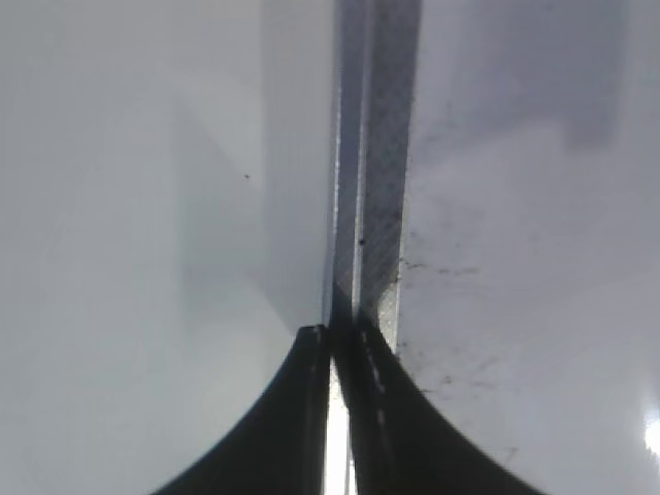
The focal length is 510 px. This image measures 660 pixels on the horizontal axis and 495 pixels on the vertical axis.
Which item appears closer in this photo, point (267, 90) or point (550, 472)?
point (267, 90)

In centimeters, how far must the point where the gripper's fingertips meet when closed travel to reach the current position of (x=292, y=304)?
2.1

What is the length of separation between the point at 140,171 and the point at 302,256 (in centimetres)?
4.1

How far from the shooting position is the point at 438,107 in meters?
0.107

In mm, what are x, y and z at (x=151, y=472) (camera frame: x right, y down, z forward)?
(-49, 67, 141)

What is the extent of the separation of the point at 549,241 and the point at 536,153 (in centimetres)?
2.1

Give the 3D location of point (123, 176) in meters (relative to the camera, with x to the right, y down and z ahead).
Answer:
(-0.047, -0.012, 0.115)

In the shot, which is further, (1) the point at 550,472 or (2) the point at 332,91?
(1) the point at 550,472

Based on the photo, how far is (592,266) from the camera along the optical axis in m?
0.118

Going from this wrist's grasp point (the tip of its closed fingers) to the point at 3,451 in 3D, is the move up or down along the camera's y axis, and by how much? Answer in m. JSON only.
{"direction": "down", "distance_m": 0.024}

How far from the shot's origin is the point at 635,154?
0.111 m

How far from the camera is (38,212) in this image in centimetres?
11.8

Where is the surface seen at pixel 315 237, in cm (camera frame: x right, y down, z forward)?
(-0.4, 0.2, 11.9)

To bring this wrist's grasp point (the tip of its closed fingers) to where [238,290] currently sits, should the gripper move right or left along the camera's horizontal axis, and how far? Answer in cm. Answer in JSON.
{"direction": "left", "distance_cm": 2.5}

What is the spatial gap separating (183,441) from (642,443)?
0.395ft

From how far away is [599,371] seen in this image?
126 millimetres

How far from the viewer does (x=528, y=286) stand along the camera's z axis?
11.9 cm

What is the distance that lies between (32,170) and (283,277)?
6.1 centimetres

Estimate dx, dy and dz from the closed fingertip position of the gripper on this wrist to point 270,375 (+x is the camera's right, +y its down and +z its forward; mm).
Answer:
(-18, 2, 11)

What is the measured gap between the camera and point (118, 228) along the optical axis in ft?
0.393

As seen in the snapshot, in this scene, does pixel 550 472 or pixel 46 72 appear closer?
pixel 46 72

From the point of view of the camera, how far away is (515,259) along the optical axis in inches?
4.60

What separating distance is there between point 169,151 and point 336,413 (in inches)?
2.88

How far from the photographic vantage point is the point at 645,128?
10.9cm

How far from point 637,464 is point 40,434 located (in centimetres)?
15.8
